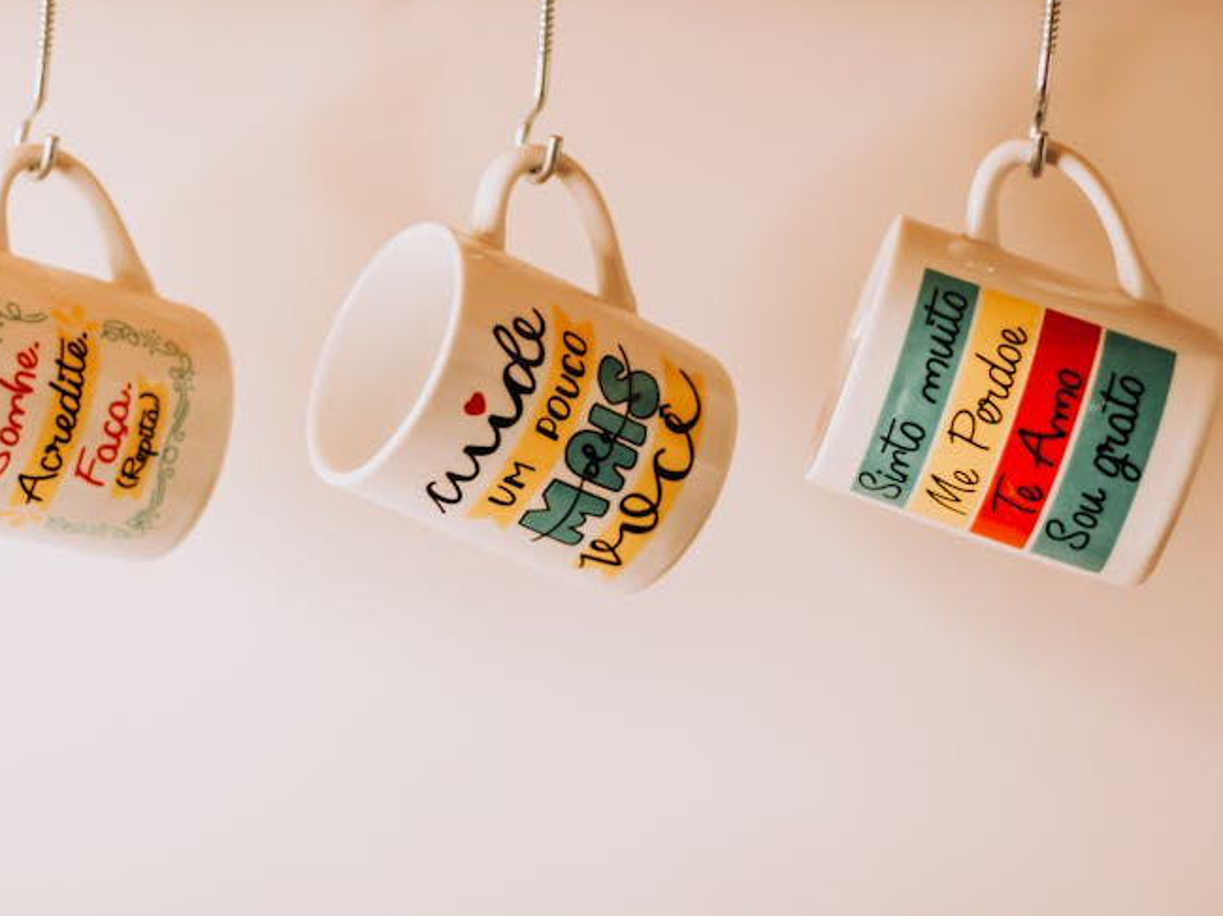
sensor-to-ceramic mug at (521, 396) distance: 28 inches.
the spot at (558, 730) range from camera: 34 inches.
depth to the spot at (570, 400): 28 inches.
depth reading for the spot at (1005, 293): 28 inches.
lens-to-spot at (185, 385) distance: 31 inches.
